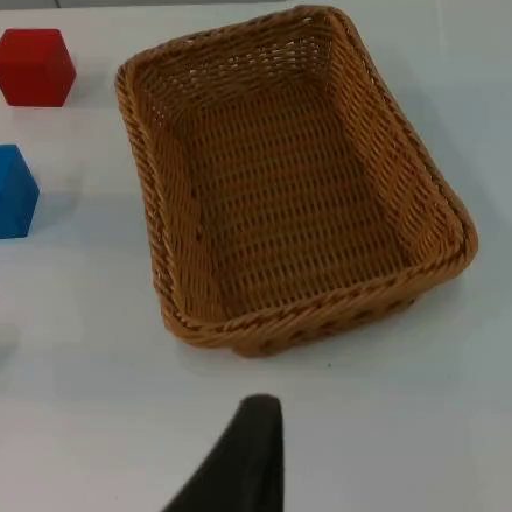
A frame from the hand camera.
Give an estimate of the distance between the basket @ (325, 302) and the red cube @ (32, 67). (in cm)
35.6 cm
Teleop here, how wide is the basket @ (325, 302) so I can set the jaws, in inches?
7.4 in
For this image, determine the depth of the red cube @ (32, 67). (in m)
0.593 m
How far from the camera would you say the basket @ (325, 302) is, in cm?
40.3 cm
